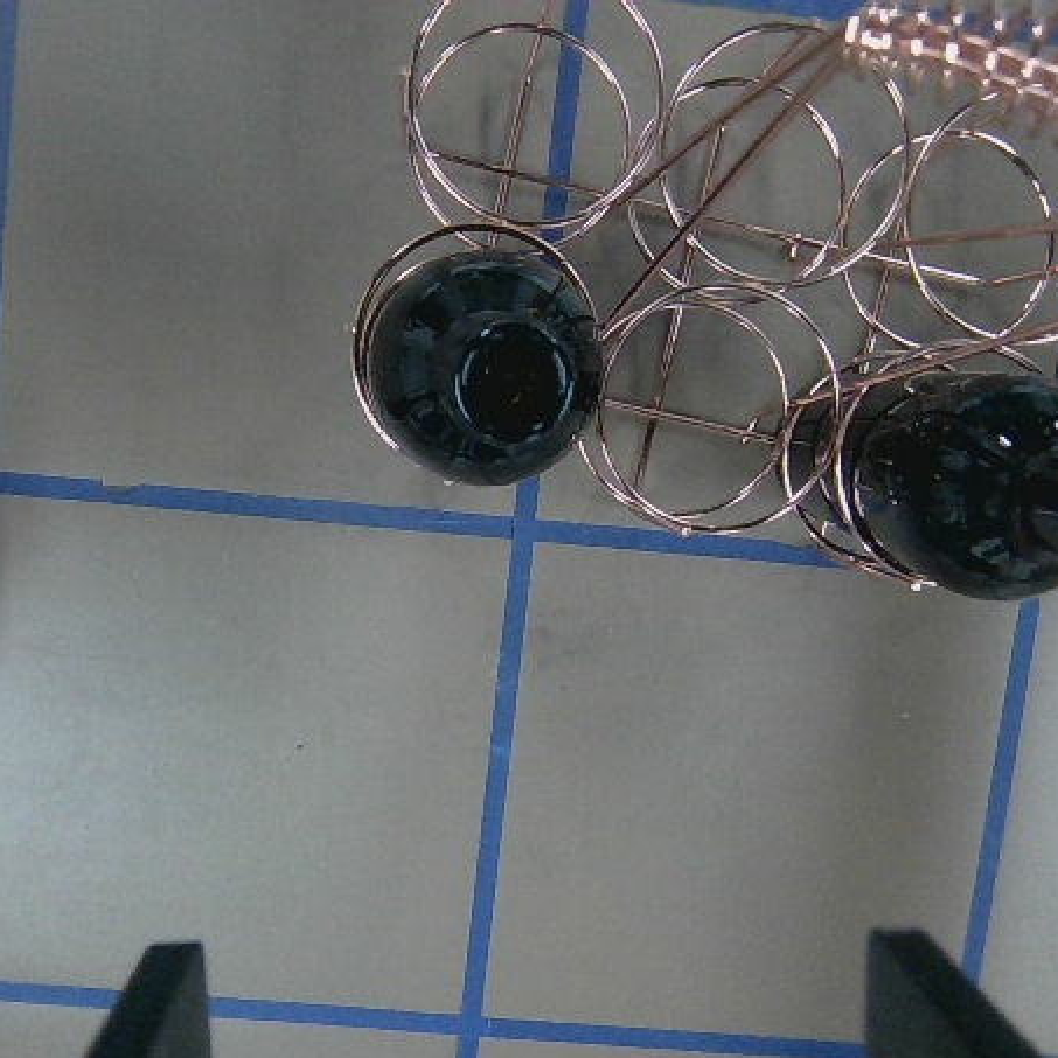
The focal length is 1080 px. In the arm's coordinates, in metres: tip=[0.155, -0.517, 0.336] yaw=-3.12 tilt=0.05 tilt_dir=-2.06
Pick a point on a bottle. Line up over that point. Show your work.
Bottle: at (482, 374)
Going straight down, the gripper lands at: (462, 649)
Error right in the picture ≈ -0.003 m
Error up in the picture ≈ 0.094 m
Picture right, in the arm's axes = (cos(yaw), sin(yaw)) = (cos(-3.12), sin(-3.12)) = (-1.000, -0.022)
Picture up, in the arm's axes = (-sin(yaw), cos(yaw)) = (0.022, -1.000)
Move = error right × picture right + error up × picture up = -0.003 × (-1.000, -0.022) + 0.094 × (0.022, -1.000) = (0.005, -0.094) m
New position = tip + move = (0.155, -0.517) + (0.005, -0.094) = (0.160, -0.611) m
Length of the move = √(0.005² + (-0.094)²) = 0.094 m
Lined up before the move (within 0.02 m)? 0.094 ≥ 0.02, so no
